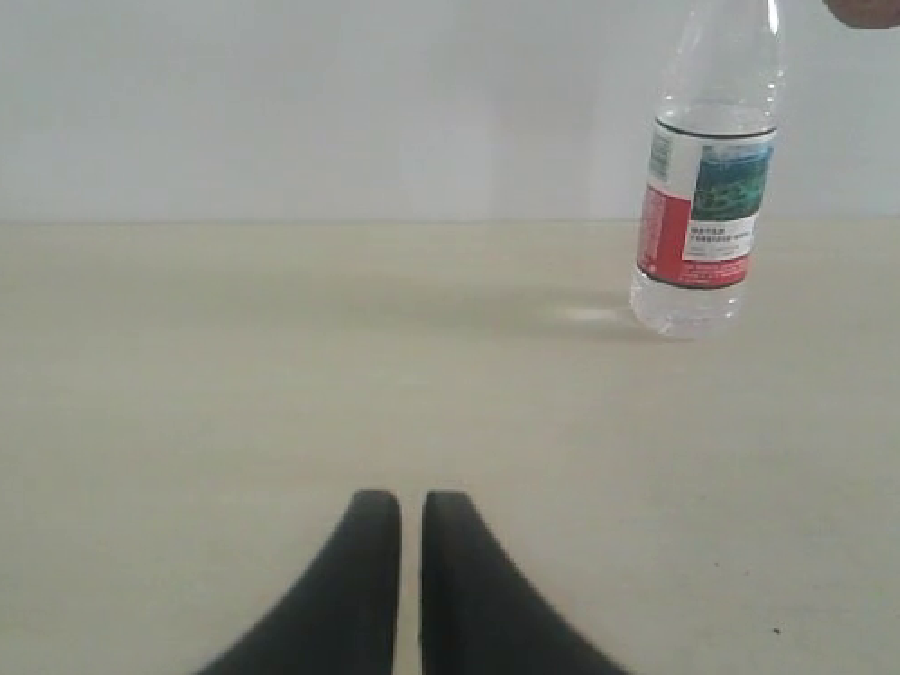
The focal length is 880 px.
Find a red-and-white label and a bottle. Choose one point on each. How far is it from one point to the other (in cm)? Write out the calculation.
Red-and-white label: at (706, 181), depth ≈ 47.7 cm
Bottle: at (713, 129), depth ≈ 46.6 cm
Gap in the image plane ≈ 2.5 cm
Depth gap = 47.7 - 46.6 = 1.1 cm
Total distance = sqrt(gap in the image plane^2 + depth gap^2) = sqrt(2.5^2 + 1.1^2) = 2.7 cm
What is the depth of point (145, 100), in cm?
62.6
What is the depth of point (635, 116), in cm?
62.9
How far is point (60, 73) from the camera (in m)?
0.617
